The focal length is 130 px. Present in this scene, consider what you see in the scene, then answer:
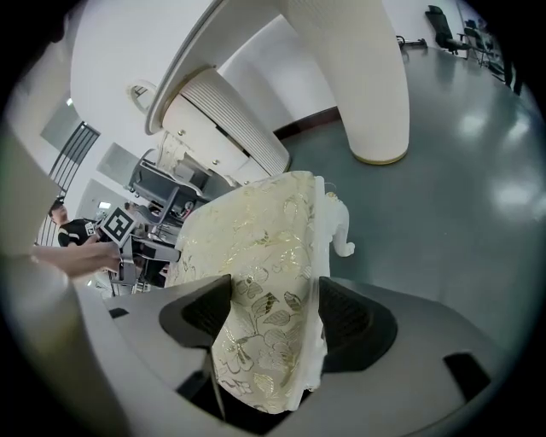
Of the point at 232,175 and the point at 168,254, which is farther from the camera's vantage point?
the point at 232,175

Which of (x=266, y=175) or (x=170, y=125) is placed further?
(x=266, y=175)

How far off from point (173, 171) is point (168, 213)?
0.591 meters

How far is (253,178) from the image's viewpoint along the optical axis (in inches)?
29.23

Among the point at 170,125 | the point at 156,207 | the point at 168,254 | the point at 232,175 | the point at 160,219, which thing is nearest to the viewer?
the point at 168,254

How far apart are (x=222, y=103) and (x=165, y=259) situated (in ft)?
2.064

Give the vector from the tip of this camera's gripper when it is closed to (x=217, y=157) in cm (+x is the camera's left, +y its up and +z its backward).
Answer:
(27.4, 34.4, -48.4)

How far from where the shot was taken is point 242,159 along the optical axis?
622 mm

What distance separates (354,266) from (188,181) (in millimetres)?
2172

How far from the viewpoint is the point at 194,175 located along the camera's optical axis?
1840mm

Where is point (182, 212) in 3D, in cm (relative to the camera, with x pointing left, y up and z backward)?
(144.4, 3.2, -180.7)

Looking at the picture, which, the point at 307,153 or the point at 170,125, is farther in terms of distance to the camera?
the point at 307,153

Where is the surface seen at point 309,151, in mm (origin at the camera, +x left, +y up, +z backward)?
(-229, 410, -766)

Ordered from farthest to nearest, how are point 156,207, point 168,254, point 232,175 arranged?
1. point 156,207
2. point 232,175
3. point 168,254

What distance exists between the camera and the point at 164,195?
1.503 metres

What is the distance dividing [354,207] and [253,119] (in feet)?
2.080

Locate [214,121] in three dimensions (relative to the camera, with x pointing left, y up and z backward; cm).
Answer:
(26.2, 41.5, -46.9)

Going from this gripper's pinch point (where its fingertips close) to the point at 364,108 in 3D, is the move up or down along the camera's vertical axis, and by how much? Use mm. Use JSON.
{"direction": "up", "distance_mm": 397}

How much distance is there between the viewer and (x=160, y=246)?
0.197 meters

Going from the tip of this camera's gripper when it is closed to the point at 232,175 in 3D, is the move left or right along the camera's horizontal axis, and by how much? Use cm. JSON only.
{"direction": "left", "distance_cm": 23.5}

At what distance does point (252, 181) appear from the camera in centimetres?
75.7

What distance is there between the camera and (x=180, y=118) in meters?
0.408

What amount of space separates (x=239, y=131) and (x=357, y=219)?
64.7cm

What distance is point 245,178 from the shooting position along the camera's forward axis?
0.736 metres

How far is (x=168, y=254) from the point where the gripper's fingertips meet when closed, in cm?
21.7

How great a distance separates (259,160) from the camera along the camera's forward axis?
26.40 inches

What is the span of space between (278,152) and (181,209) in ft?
5.923
